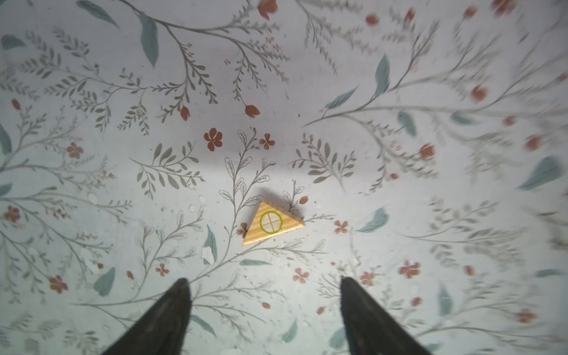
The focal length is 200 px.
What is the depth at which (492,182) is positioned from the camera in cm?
15.9

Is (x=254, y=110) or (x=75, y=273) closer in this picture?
(x=254, y=110)

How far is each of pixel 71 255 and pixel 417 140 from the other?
1.070ft

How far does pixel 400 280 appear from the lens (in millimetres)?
173

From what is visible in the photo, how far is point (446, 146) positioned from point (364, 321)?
0.15m

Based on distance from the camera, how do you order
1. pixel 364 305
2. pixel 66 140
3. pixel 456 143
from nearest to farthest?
1. pixel 364 305
2. pixel 456 143
3. pixel 66 140

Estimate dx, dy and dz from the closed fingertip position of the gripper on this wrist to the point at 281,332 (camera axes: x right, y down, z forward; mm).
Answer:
(14, 87, 93)

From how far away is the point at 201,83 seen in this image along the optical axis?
0.17m

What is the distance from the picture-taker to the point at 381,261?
6.79 inches

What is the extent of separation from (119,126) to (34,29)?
0.345 ft

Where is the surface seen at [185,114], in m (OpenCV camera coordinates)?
(-0.070, -0.049, 0.169)

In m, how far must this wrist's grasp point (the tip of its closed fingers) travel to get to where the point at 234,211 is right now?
0.09

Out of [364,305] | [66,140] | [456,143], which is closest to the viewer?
[364,305]

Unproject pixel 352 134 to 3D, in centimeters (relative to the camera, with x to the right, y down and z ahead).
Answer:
(6.9, -3.2, 16.2)

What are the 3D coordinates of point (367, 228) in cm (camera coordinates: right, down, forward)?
(8.5, 4.3, 17.0)

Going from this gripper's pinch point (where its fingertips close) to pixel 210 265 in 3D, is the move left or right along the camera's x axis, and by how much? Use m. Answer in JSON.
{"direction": "left", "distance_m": 0.052}

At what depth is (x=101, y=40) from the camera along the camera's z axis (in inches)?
6.58

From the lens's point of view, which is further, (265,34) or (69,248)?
(69,248)

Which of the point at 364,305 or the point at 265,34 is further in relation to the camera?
the point at 265,34

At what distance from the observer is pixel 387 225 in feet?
0.55

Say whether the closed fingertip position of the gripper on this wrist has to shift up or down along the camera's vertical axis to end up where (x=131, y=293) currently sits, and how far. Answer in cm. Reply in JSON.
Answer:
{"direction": "down", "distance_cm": 5.6}

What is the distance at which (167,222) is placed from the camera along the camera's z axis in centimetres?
18.2

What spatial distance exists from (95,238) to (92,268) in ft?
0.10

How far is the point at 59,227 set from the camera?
0.19 m

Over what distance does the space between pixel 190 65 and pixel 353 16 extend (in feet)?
0.44

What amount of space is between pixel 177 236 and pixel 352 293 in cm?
15.4

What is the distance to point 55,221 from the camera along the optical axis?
0.19m
